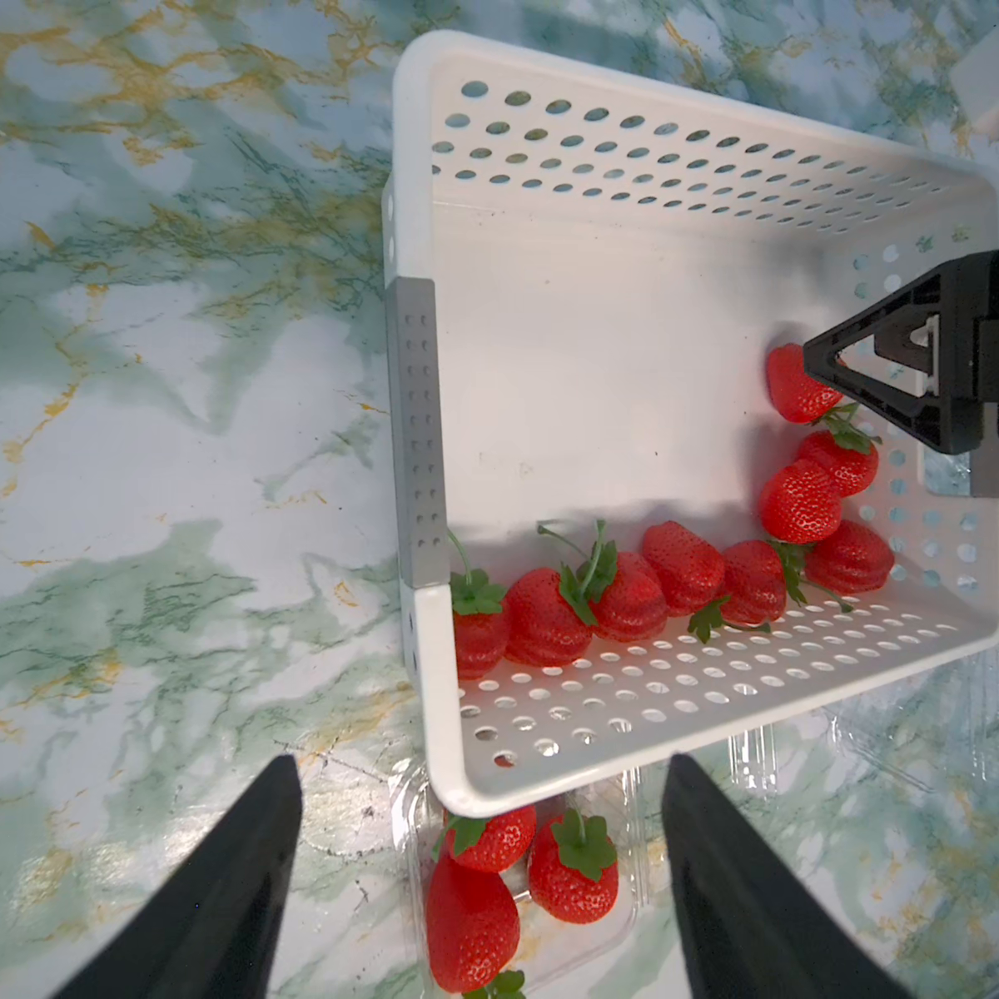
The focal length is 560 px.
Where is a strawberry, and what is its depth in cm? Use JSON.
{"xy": [574, 851], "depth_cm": 24.2}
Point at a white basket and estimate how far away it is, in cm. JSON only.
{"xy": [558, 293], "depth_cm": 26.5}
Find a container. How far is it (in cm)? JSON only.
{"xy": [558, 948], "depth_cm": 27.3}
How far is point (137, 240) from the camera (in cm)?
19.8
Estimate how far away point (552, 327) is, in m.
0.26
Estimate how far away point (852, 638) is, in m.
0.26
